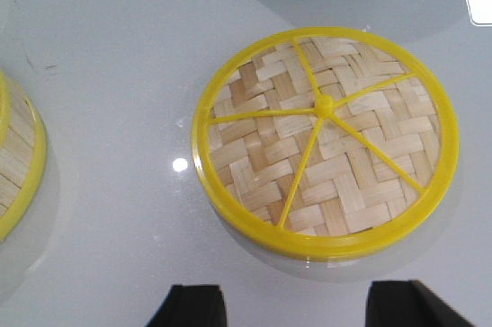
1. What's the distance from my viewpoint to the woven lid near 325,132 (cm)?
Close to 34.5 centimetres.
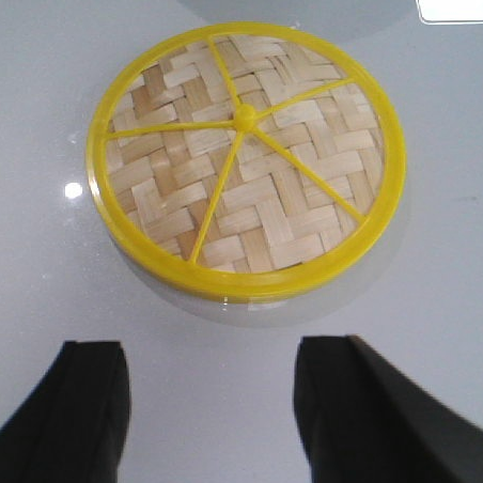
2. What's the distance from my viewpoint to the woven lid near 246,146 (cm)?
Close to 34.3 centimetres.
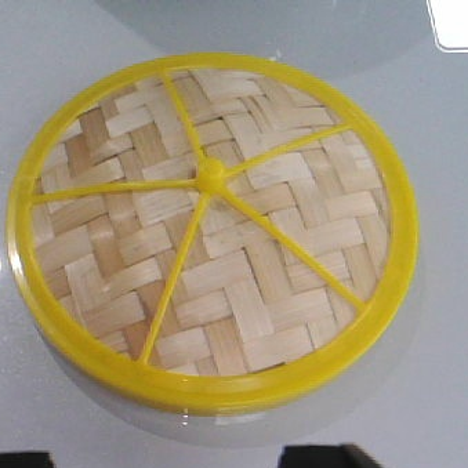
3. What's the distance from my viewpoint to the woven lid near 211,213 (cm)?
Close to 34.4 centimetres.
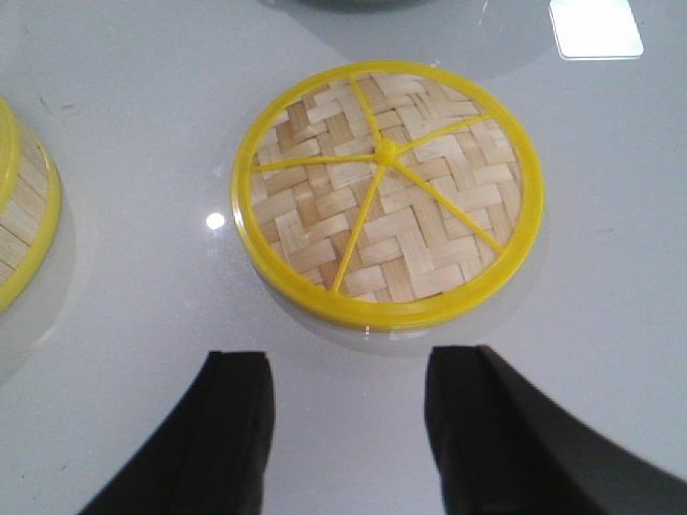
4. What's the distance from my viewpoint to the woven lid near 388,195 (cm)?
Close to 34.9 centimetres.
